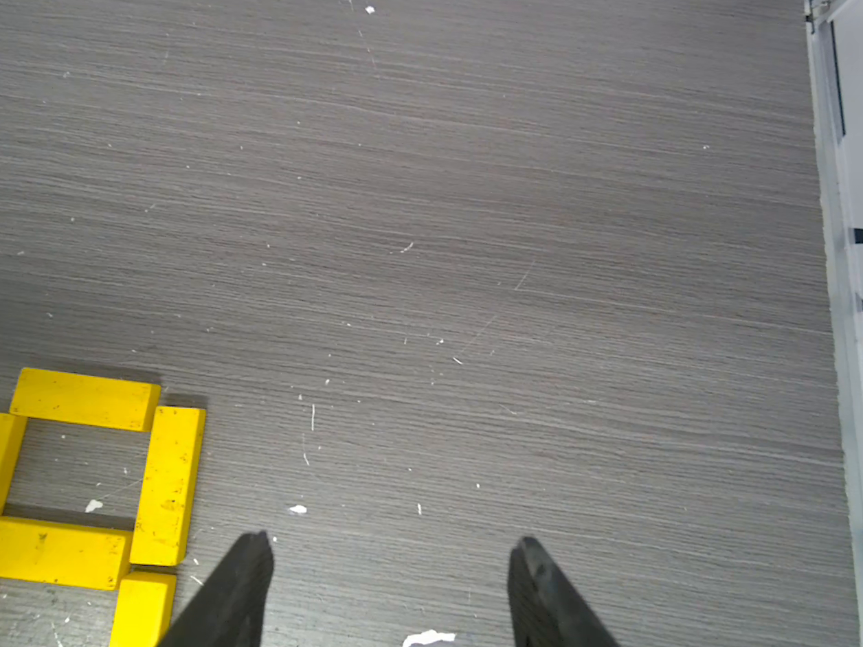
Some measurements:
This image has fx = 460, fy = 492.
Wider than 20 mm? I mean the yellow bar near column 181, row 423.
Yes.

